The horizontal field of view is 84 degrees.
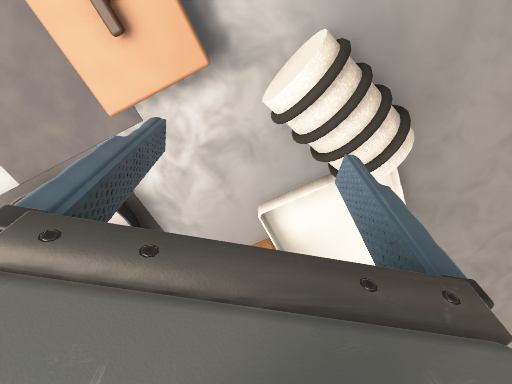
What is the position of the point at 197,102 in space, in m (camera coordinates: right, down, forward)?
(-0.080, -0.122, 0.385)

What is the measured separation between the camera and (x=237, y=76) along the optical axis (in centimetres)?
37.2

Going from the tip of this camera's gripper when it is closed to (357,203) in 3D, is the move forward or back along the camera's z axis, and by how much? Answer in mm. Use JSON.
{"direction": "back", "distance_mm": 37}

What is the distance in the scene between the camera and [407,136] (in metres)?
0.328

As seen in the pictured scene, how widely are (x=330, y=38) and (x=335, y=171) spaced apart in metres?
0.155

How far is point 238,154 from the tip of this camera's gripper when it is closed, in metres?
0.221

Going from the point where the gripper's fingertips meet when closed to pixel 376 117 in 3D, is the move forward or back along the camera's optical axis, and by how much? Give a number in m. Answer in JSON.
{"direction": "forward", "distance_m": 0.093}

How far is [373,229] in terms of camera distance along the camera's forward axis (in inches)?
5.74

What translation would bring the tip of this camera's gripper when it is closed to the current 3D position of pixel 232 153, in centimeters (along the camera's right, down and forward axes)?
(-3.4, -2.9, 21.6)

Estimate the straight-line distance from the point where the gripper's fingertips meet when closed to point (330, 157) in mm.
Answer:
151

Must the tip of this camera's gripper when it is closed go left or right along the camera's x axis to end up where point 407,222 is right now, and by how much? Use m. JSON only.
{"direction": "right", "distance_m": 0.072}

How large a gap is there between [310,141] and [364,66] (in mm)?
98

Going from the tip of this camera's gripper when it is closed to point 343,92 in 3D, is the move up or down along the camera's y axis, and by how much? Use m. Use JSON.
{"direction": "up", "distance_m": 0.072}

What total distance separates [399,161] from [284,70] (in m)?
0.173

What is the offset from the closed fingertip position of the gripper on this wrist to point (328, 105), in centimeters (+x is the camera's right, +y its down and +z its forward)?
(7.6, -6.0, 8.5)

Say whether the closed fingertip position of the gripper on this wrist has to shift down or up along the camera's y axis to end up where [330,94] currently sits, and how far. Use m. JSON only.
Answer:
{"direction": "up", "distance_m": 0.070}

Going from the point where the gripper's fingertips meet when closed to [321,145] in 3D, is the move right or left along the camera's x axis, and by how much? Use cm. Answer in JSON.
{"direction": "right", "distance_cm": 7.8}

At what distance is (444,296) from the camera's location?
7.8 centimetres

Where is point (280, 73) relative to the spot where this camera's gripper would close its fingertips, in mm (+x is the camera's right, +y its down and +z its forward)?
(31, -118, 143)

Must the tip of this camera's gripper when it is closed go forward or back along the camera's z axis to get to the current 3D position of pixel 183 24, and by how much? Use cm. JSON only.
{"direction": "forward", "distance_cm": 7.7}
